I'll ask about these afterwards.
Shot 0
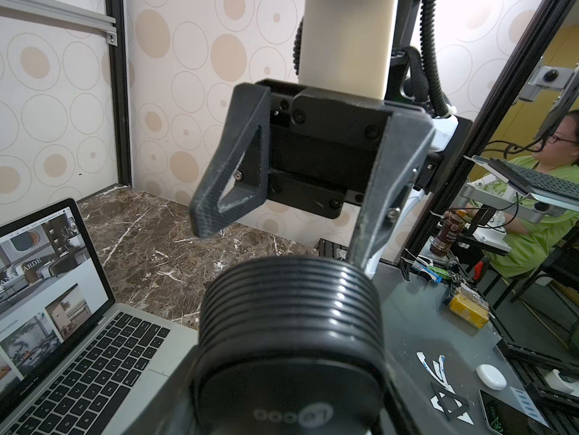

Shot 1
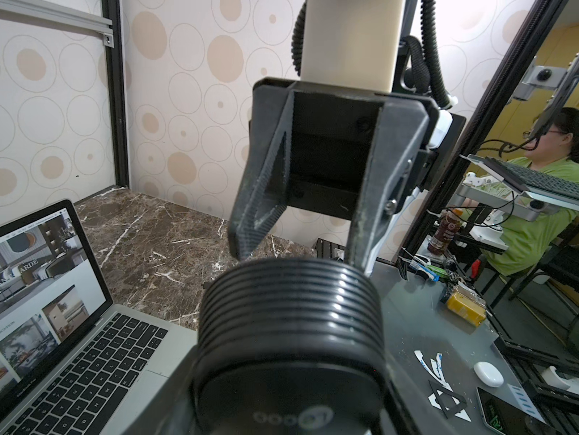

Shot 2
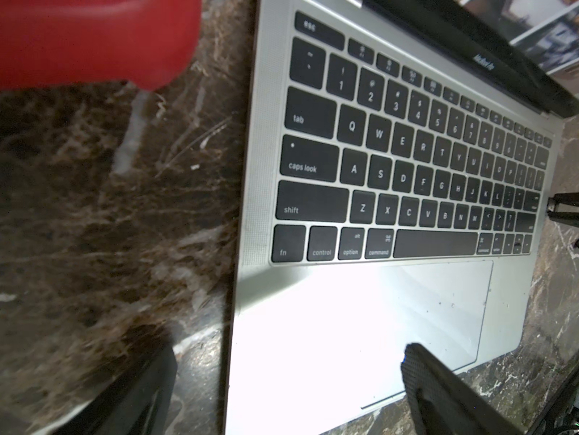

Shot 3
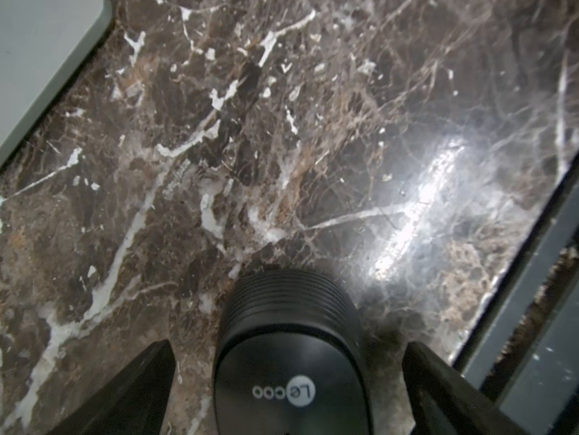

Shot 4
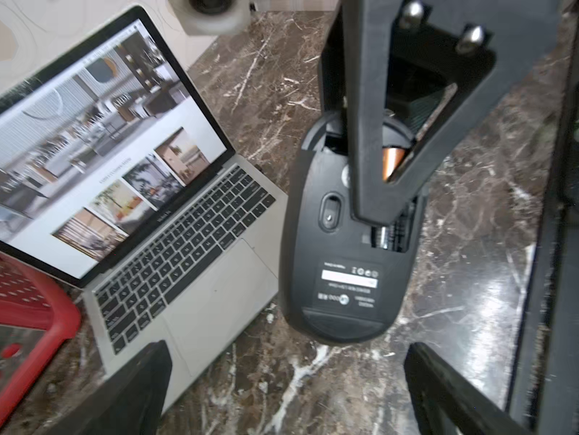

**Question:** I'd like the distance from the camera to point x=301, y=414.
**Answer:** About 0.236 m.

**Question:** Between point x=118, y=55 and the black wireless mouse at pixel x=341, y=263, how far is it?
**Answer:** About 0.342 m.

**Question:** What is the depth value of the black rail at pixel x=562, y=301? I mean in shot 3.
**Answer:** About 0.097 m.

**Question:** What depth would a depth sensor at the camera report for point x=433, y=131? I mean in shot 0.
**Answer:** About 0.110 m.

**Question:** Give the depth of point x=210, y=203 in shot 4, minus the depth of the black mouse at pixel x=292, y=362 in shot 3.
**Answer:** 0.295 m.

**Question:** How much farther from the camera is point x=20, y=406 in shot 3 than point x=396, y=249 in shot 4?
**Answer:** 0.022 m.

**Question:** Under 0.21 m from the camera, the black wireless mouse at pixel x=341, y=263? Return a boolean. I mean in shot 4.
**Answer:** True

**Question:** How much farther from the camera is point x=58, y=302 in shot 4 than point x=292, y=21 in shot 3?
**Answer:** 0.225 m.

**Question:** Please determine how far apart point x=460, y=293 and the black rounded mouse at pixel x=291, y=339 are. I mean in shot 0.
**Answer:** About 0.862 m.

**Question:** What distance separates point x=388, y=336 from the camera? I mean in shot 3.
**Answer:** About 0.104 m.

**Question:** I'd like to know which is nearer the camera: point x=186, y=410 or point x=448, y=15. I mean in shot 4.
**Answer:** Point x=448, y=15.

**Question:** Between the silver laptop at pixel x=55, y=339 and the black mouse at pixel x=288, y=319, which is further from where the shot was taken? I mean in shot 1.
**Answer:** The silver laptop.

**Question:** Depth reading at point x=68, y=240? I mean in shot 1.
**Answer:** About 0.371 m.

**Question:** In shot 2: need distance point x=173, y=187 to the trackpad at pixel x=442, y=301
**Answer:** About 0.193 m.

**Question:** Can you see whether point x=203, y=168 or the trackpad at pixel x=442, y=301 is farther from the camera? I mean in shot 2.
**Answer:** The trackpad at pixel x=442, y=301.

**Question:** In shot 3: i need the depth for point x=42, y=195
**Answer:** About 0.118 m.

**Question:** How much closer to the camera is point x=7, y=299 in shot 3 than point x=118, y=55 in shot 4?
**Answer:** 0.155 m.

